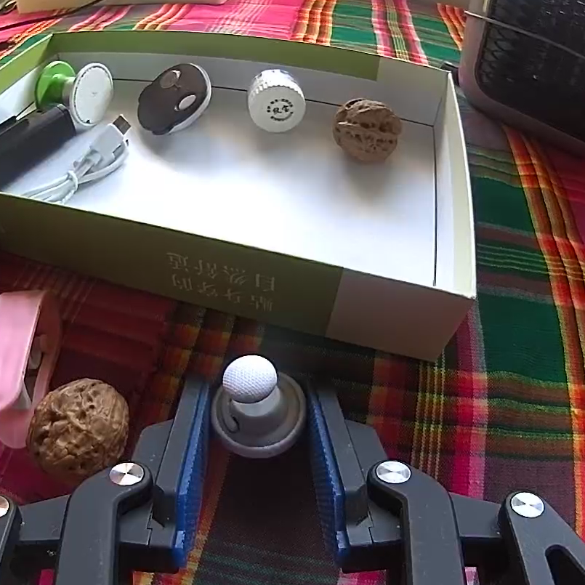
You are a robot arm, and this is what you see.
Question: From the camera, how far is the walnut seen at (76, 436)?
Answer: 9.7 centimetres.

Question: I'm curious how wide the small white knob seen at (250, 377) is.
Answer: 1.3 centimetres.

